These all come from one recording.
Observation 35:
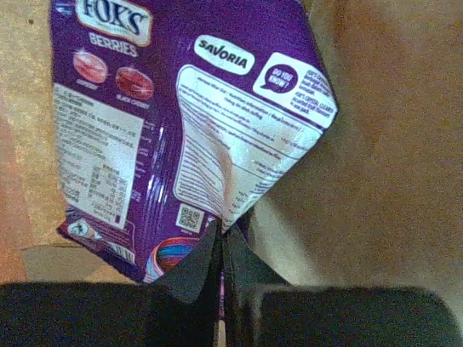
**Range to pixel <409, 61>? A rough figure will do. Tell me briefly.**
Roughly 0.09m from the viewpoint.

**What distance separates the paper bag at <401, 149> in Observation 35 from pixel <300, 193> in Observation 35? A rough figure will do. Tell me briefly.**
Roughly 0.04m.

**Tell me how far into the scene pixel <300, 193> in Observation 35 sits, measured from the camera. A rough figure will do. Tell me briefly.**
Around 0.13m.

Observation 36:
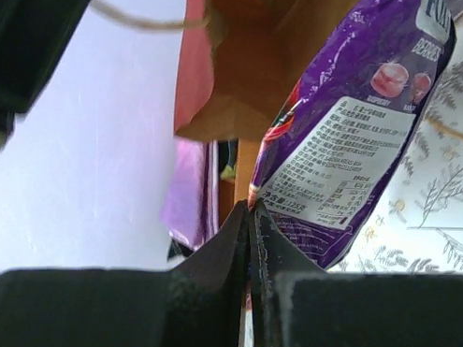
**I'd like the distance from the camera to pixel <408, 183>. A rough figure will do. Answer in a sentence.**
The depth is 0.27m.

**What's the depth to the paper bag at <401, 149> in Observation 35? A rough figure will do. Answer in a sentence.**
It's roughly 0.09m from the lens.

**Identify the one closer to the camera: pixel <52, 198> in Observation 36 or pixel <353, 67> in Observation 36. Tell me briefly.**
Pixel <353, 67> in Observation 36, I think.

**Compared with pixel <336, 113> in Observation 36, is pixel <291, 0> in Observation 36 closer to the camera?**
No

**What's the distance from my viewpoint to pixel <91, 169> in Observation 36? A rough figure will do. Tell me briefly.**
Around 0.68m.

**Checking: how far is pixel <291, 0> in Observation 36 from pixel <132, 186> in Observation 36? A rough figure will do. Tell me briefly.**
roughly 0.45m

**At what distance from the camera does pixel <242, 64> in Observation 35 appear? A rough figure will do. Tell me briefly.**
Maybe 0.11m.

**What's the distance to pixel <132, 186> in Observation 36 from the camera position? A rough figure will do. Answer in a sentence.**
Its depth is about 0.71m.

